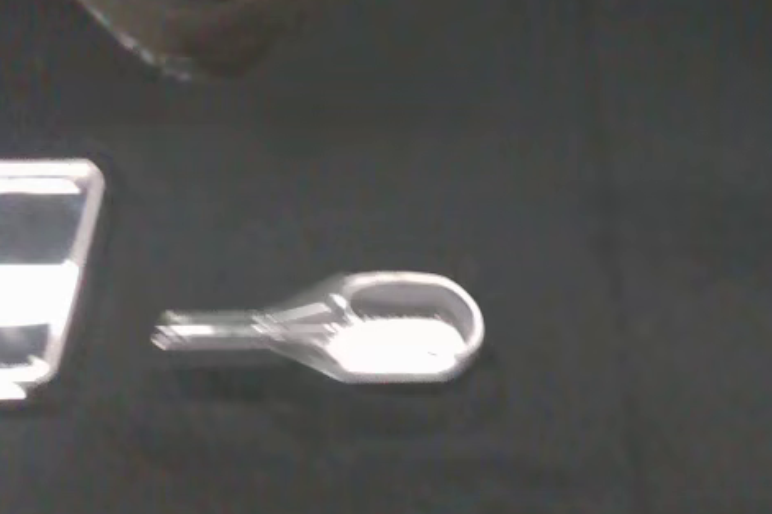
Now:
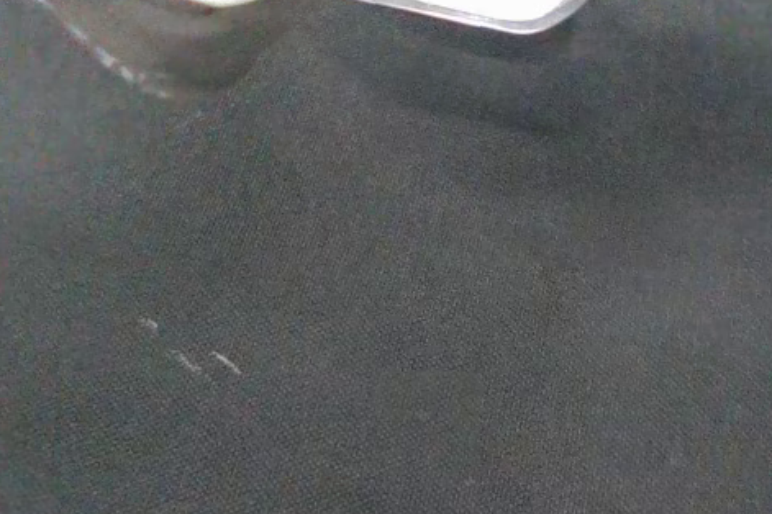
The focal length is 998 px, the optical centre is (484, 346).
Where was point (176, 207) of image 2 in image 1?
out of view
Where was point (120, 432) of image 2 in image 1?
out of view
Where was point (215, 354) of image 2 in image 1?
out of view
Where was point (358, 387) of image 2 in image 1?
out of view
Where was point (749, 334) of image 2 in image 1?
out of view
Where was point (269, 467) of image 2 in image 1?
out of view
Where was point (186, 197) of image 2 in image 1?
out of view
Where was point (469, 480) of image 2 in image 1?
out of view
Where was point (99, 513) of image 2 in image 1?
out of view
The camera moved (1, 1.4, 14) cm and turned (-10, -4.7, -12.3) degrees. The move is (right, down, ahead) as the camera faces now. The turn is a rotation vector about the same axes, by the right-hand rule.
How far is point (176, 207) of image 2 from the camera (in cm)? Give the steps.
Same point in image 1: out of view, so can't triangulate
Estimated depth ≈ 18.5 cm
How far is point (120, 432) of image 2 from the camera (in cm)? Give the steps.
Same point in image 1: out of view, so can't triangulate
Estimated depth ≈ 16.7 cm
